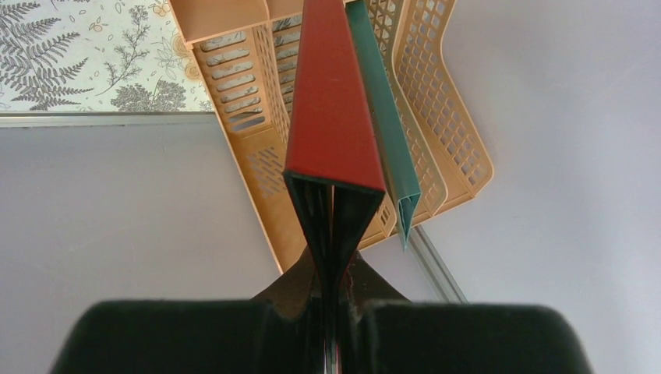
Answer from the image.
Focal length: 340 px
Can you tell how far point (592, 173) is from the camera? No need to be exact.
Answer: I'd say 407 mm.
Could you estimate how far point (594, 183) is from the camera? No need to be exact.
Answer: Estimated at 407 mm.
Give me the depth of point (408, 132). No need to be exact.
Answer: About 491 mm from the camera.
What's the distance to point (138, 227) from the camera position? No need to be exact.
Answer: I'd estimate 448 mm.
